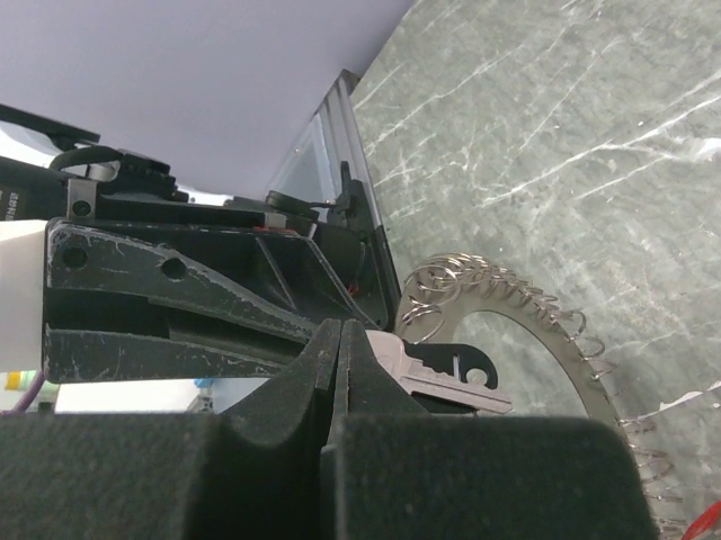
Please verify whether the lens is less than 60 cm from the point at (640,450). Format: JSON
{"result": true}
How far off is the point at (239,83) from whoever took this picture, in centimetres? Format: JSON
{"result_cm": 66.4}
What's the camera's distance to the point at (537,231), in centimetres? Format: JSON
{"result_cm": 35.4}
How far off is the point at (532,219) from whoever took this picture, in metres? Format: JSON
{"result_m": 0.360}
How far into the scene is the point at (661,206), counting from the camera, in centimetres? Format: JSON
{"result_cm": 28.3}
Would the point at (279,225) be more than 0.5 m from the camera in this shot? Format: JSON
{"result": false}
